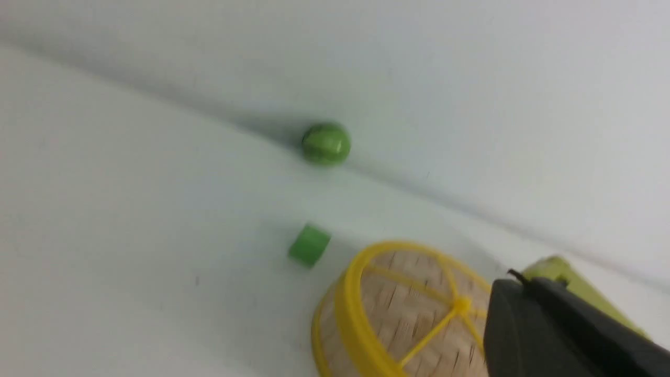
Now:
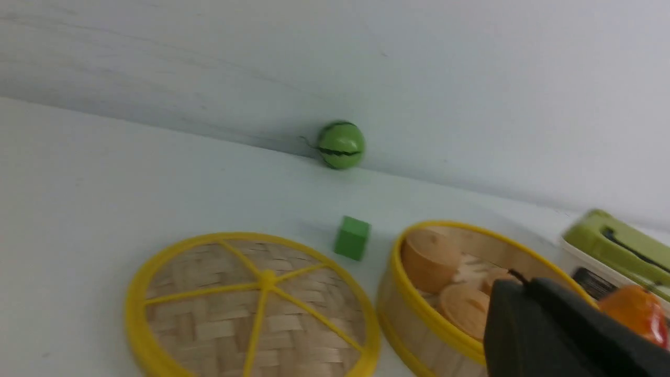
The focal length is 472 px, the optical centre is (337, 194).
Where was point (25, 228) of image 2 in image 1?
out of view
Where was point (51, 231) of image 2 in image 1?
out of view
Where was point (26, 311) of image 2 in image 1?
out of view
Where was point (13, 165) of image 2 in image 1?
out of view
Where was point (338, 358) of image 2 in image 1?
out of view
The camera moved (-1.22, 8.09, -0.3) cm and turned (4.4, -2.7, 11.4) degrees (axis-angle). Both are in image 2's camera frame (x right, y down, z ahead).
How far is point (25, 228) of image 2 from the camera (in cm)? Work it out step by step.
Same point in image 1: out of view, so can't triangulate
Estimated depth ≈ 43.8 cm
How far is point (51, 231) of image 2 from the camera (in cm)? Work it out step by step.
Same point in image 1: out of view, so can't triangulate
Estimated depth ≈ 44.5 cm
